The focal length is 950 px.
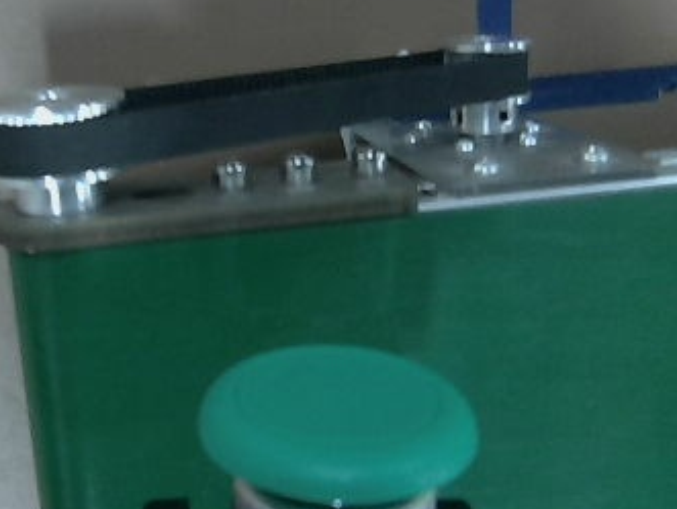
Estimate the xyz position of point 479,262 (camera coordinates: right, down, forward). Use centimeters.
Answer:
(2.8, 0.2, 19.6)

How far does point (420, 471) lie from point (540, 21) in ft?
0.525

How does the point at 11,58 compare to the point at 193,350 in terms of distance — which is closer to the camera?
the point at 193,350

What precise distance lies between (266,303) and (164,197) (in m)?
0.029

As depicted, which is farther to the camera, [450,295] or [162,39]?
[162,39]

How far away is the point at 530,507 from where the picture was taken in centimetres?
22.0

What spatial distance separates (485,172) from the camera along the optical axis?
0.201 meters

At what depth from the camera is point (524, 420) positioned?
212 millimetres

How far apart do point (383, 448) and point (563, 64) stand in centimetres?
16.0

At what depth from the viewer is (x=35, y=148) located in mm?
163

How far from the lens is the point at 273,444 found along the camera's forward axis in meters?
0.140

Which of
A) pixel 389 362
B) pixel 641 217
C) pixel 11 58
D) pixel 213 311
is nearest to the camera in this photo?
pixel 389 362

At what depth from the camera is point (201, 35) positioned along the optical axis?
23.6cm

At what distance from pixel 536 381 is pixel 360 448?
0.080 m

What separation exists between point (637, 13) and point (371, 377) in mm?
161

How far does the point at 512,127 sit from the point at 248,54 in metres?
0.069

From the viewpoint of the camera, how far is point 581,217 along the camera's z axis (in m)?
0.199

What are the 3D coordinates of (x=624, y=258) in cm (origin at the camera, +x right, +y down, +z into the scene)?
(5.9, 0.1, 20.6)

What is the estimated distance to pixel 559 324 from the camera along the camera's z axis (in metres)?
0.206

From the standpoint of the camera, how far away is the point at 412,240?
19.0cm

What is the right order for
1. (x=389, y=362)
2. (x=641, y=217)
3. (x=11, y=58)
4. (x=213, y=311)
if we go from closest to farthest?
(x=389, y=362) < (x=213, y=311) < (x=641, y=217) < (x=11, y=58)

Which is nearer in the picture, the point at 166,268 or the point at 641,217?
the point at 166,268

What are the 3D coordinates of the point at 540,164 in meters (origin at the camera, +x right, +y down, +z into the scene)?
(0.042, -0.019, 0.206)
